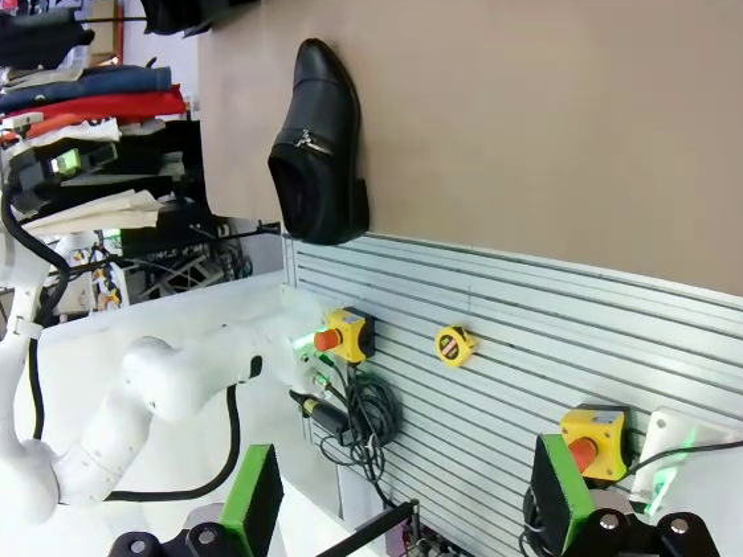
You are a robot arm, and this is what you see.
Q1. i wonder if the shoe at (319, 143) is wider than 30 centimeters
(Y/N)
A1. N

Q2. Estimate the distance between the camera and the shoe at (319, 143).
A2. 53.0 centimeters

